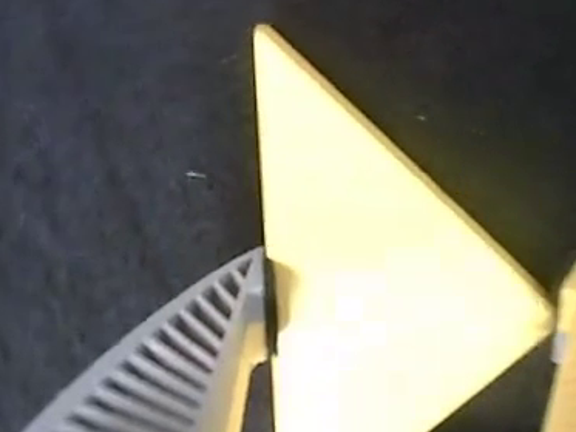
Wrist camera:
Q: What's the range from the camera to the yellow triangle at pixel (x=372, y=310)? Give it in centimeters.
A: roughly 11.6 centimeters
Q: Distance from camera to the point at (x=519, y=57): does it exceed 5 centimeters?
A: yes
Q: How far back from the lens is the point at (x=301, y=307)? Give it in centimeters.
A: roughly 11.8 centimeters
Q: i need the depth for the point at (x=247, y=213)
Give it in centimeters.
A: roughly 10.9 centimeters
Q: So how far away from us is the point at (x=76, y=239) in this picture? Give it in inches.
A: roughly 4.4 inches
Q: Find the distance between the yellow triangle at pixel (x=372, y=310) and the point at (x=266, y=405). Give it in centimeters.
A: roughly 2.6 centimeters
